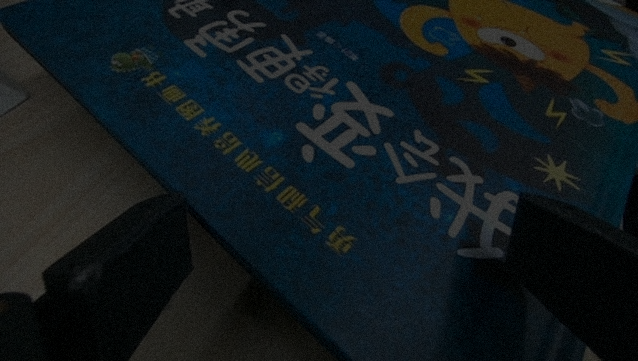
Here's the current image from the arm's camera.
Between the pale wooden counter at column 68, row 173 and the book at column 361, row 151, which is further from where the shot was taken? the pale wooden counter
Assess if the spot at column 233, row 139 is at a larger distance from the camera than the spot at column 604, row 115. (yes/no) no
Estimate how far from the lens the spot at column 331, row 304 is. ~84 millimetres
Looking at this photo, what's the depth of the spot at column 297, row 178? ~102 millimetres
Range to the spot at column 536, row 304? ~90 millimetres
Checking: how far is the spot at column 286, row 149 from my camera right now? ~108 millimetres
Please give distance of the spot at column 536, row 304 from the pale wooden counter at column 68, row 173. ~173 millimetres
